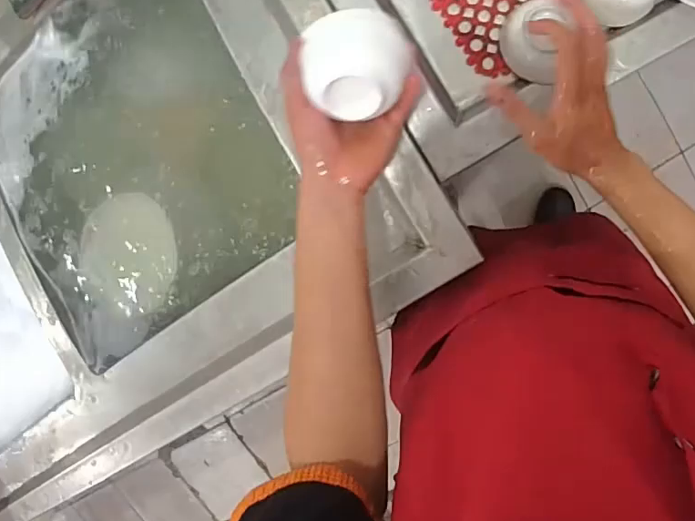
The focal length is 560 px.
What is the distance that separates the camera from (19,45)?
0.658 metres

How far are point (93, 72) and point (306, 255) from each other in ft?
1.428

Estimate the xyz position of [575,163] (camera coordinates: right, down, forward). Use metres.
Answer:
(0.188, -0.082, 0.436)

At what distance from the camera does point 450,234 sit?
0.571 m

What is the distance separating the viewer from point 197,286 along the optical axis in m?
0.679

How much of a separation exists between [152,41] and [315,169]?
34.2cm

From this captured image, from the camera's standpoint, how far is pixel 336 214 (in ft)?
1.479

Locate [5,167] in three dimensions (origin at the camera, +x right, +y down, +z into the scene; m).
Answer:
(-0.503, -0.123, 0.694)

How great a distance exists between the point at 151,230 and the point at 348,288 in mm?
346

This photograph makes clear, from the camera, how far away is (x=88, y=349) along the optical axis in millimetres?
719

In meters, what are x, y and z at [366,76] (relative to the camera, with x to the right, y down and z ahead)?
(0.011, -0.139, 0.411)

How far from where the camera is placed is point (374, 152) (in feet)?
1.524

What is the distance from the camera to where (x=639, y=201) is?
413mm

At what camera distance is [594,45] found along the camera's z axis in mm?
407

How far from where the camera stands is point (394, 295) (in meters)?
0.586
